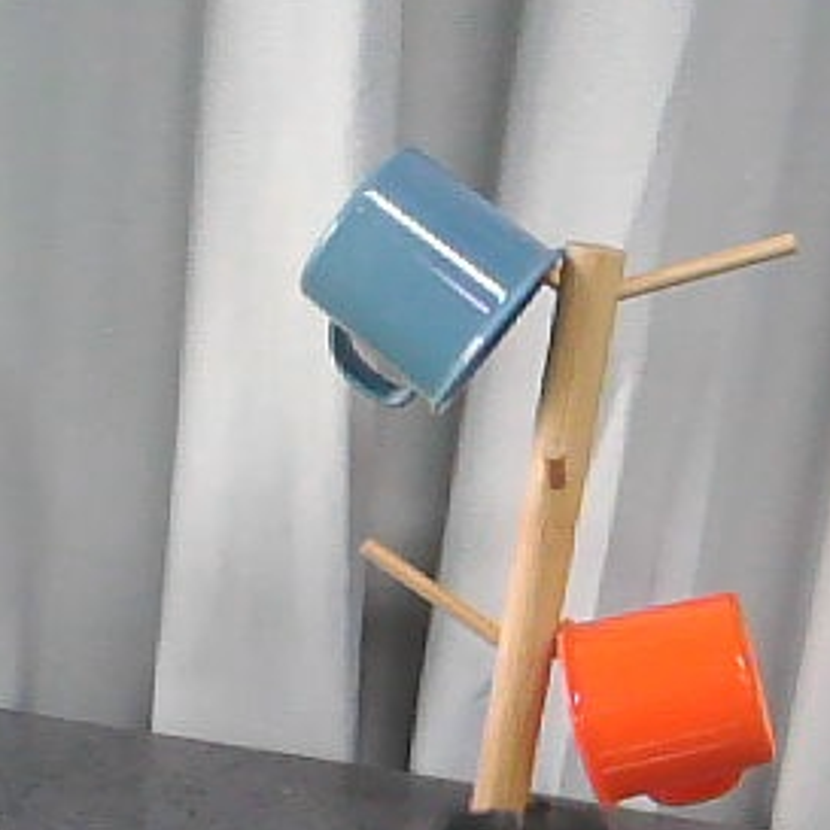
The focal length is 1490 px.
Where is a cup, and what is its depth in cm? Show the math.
Position in the image: (421, 272)
Edges: (332, 226), (490, 345)
Span in pixels = sqrt((490 - 332)**2 + (345 - 226)**2) = 198 px
True span ~ 6.8 cm
Depth = focal length * true span / span in pixels = 1490 * 6.8 / 198 = 51.2 cm
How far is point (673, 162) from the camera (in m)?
0.656
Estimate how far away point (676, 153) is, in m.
0.655
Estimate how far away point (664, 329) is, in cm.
66.8
